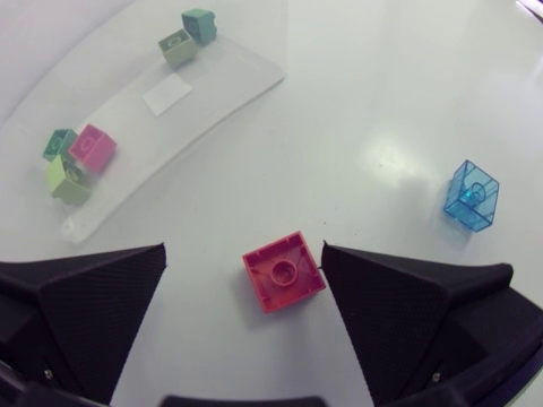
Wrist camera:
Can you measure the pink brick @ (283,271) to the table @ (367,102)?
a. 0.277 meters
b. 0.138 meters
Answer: b
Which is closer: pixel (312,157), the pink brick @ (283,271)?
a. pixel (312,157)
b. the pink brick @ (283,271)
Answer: b
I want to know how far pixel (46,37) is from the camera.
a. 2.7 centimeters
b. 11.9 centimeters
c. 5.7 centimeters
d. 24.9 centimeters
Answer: d
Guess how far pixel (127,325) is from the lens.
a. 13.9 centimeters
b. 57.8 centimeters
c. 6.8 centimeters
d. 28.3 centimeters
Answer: c
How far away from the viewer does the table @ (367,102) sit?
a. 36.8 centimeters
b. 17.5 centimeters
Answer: b
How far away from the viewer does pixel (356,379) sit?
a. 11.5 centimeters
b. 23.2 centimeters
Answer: a
